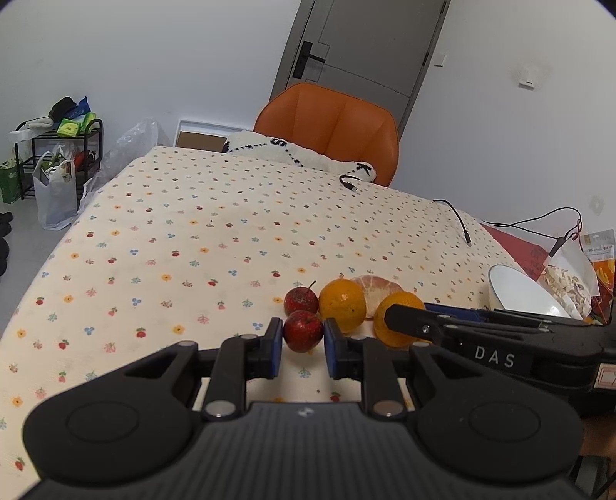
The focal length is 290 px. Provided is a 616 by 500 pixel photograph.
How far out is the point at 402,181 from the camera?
1.701 metres

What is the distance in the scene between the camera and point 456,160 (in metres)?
1.253

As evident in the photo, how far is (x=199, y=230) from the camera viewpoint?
264 millimetres

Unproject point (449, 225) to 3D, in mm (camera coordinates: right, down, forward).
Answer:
(276, -61, 499)

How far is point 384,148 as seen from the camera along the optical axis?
0.841 m

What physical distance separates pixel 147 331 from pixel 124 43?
178.4cm

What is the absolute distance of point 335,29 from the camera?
4.086 ft

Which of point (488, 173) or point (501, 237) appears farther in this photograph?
point (488, 173)

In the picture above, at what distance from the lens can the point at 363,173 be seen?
0.828 meters

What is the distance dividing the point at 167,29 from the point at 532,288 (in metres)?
1.856

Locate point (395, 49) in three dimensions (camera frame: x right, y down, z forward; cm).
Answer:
(55.4, -127.9, 135.9)

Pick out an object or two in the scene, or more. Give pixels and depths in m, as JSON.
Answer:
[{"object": "small red apple", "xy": [303, 332], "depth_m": 0.145}, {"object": "flower-print counter", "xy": [216, 231], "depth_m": 0.271}]

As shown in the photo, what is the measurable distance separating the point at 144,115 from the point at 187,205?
1.533m

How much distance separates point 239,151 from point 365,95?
3.786ft

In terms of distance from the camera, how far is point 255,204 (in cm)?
34.2

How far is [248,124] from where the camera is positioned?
1.534m

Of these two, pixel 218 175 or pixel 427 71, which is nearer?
pixel 218 175

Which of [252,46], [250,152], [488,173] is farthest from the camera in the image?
[252,46]
